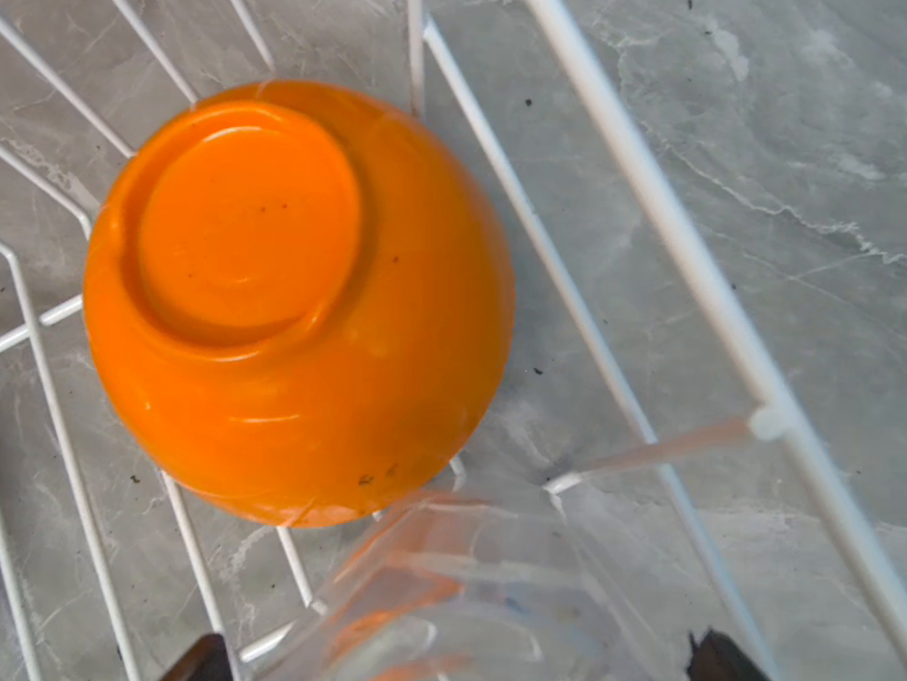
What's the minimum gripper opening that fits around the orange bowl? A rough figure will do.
10 cm
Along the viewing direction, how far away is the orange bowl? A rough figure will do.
13 cm
